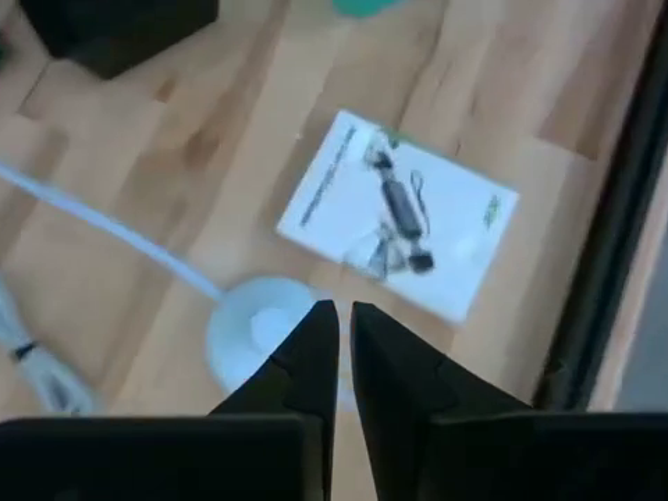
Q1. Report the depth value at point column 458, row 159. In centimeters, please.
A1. around 28.6 centimeters

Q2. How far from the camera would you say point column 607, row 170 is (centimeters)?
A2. around 29.0 centimeters

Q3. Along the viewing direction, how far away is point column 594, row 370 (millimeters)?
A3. around 248 millimeters

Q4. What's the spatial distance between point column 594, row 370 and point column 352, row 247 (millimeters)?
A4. around 145 millimeters

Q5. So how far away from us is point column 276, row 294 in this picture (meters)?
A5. around 0.251 meters

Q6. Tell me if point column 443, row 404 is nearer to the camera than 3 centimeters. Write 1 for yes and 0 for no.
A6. 0

